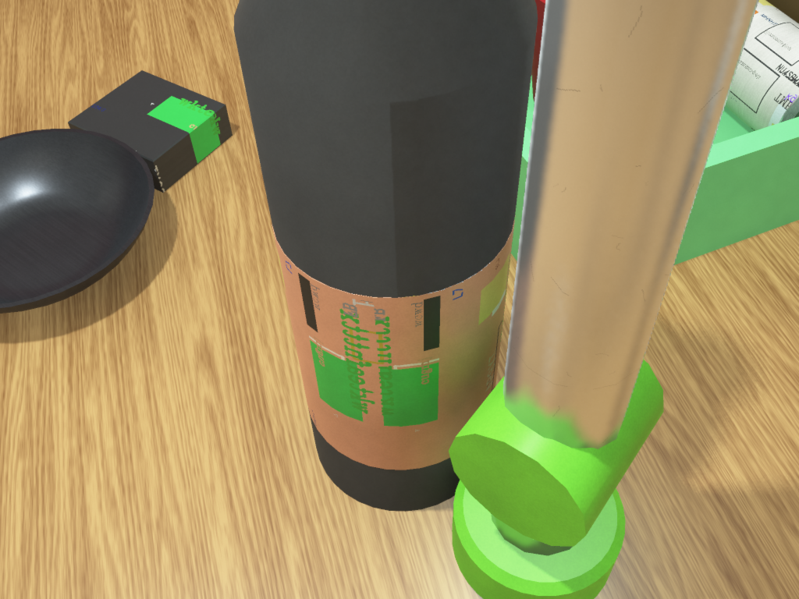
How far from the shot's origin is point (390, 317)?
27.7 centimetres

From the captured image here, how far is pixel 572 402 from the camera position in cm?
25.1

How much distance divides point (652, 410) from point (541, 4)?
30.6 cm

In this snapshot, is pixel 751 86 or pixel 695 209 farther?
pixel 751 86

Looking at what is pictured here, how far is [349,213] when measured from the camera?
0.243m

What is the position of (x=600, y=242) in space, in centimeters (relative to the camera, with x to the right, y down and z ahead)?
(4.9, -1.4, 19.9)

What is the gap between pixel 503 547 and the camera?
1.109ft

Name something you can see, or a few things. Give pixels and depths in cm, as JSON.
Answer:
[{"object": "box", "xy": [159, 125], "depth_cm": 53.9}]

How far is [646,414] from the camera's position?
0.291 meters

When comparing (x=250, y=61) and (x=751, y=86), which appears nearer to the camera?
(x=250, y=61)

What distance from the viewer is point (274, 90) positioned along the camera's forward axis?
222mm

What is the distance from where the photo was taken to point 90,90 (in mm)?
612

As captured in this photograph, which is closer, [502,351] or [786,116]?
[502,351]

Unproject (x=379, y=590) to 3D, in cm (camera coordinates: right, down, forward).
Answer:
(-0.9, 12.9, 36.3)

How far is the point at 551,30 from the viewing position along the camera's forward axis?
0.173 m

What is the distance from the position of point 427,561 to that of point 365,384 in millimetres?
109

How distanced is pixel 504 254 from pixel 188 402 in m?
0.216

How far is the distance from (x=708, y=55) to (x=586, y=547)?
232 millimetres
